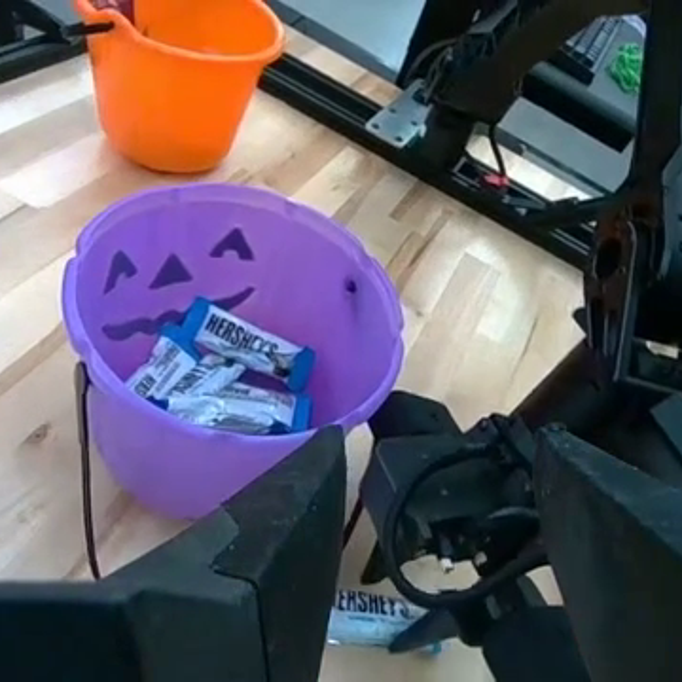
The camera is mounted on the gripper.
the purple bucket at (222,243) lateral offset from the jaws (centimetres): left by 11.5
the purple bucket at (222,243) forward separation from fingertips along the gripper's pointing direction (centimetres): 29.2
